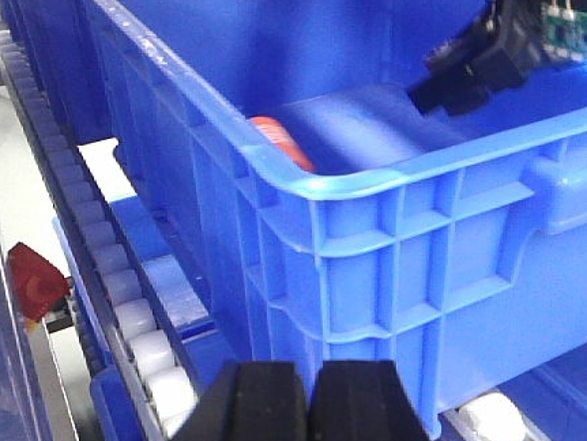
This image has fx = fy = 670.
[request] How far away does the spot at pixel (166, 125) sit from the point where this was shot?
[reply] 403 millimeters.
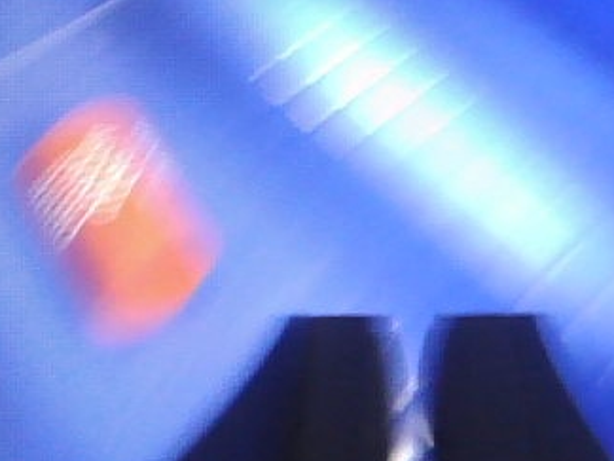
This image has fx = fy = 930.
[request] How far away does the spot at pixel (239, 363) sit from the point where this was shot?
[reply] 377 millimeters.
